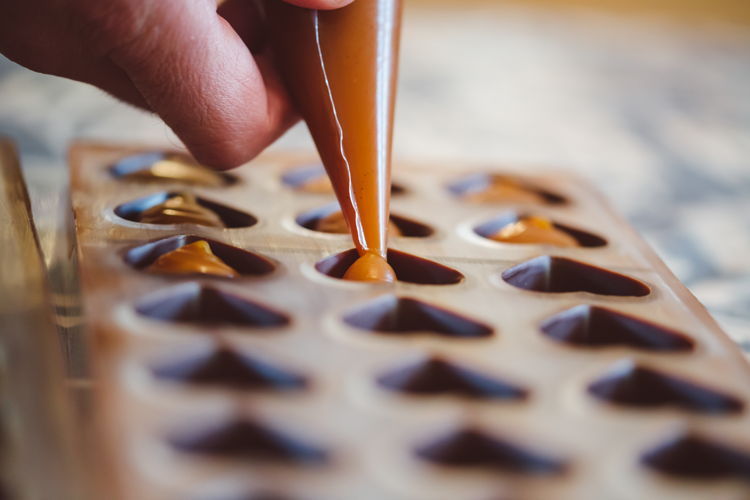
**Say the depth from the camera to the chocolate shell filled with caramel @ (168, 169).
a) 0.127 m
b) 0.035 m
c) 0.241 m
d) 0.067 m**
c)

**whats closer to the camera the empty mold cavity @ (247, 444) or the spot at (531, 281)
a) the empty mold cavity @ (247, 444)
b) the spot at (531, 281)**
a)

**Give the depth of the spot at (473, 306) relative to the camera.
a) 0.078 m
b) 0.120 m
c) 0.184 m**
c)

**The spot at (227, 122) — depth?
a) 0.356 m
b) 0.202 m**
b)

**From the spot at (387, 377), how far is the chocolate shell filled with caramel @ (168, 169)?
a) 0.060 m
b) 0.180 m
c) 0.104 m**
c)

